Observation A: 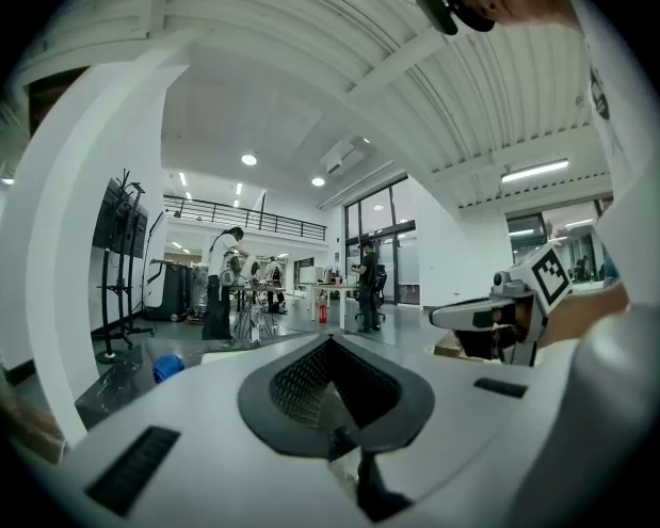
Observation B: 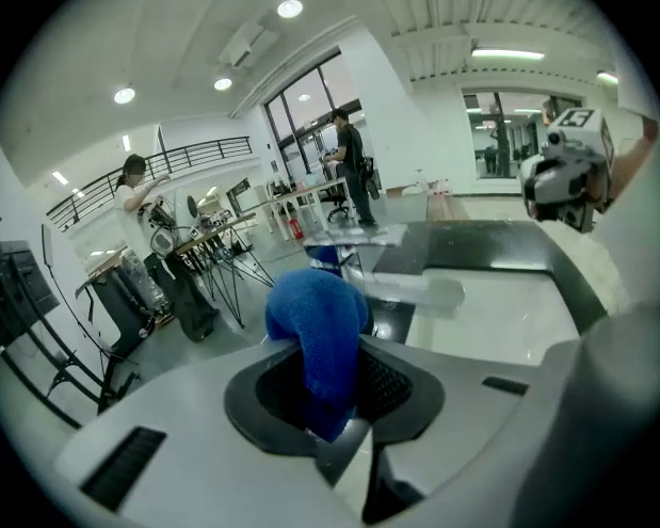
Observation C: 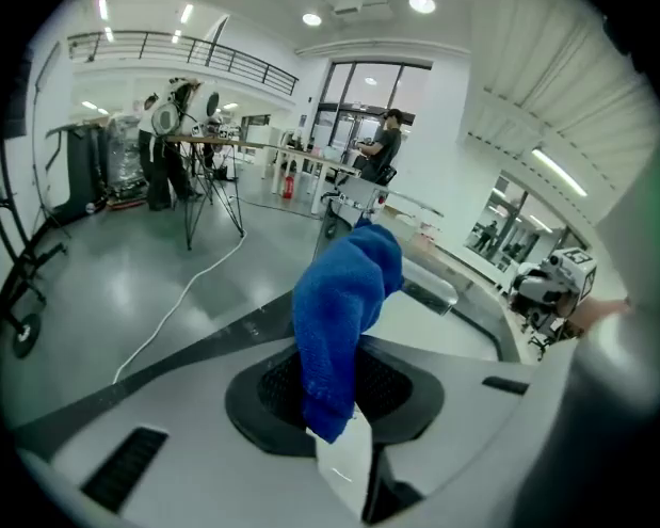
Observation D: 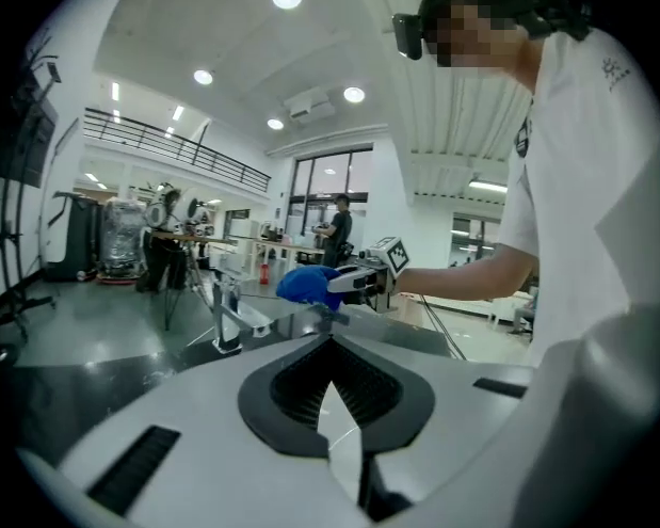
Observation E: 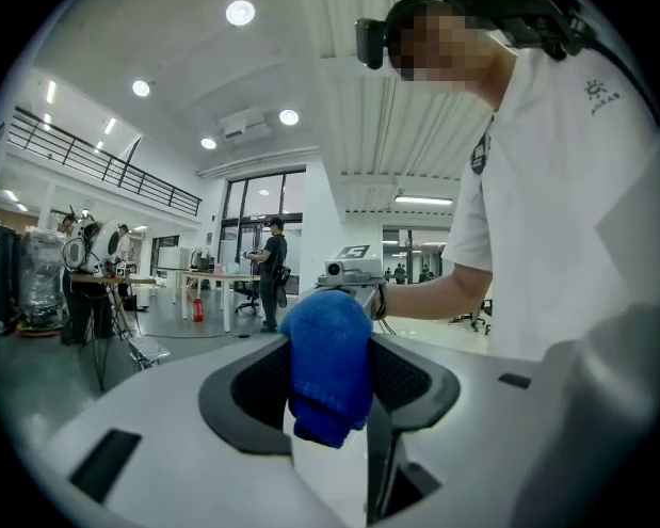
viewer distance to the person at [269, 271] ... 1.95 m
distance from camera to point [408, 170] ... 2.34 m
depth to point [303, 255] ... 4.70 m
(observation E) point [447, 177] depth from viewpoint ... 2.40 m
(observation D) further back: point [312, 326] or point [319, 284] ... point [312, 326]
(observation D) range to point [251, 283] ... 2.61 m
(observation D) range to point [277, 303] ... 2.04 m
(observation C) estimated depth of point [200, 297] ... 0.74 m
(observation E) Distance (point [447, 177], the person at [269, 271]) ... 3.48 m
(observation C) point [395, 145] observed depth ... 1.44 m
